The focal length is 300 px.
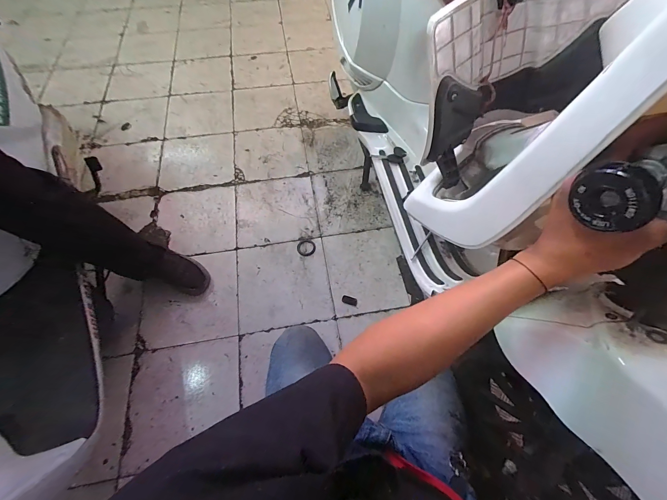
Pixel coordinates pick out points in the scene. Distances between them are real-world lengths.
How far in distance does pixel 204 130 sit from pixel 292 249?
28.84 inches

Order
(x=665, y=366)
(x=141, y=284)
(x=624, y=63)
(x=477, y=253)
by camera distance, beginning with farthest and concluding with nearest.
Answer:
(x=141, y=284) > (x=477, y=253) > (x=665, y=366) > (x=624, y=63)

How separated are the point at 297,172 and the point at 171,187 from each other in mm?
496

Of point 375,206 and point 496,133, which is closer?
point 496,133

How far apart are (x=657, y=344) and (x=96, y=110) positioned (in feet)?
6.363

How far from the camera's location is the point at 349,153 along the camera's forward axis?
4.095ft

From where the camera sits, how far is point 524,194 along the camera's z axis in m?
0.302

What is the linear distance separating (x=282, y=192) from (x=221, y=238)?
28.5 cm

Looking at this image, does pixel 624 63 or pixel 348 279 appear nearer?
pixel 624 63

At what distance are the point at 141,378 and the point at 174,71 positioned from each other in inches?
55.76

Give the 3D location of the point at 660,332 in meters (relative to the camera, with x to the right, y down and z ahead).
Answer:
(0.365, 0.092, 0.332)

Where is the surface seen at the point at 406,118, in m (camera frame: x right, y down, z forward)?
(0.191, -0.345, 0.778)

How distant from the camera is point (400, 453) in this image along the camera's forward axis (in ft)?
1.640

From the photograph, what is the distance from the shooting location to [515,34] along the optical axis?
476mm

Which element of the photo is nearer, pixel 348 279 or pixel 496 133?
pixel 496 133

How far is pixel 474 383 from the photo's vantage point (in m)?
0.744

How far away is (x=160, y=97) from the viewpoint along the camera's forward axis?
1380mm

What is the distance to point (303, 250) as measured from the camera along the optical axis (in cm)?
103.7

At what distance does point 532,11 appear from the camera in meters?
0.458

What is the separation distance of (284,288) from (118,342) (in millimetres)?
506

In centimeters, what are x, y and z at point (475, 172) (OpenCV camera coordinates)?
(25.4, -13.9, 53.0)

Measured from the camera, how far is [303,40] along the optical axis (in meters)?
1.658

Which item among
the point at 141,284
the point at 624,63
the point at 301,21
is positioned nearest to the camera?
the point at 624,63
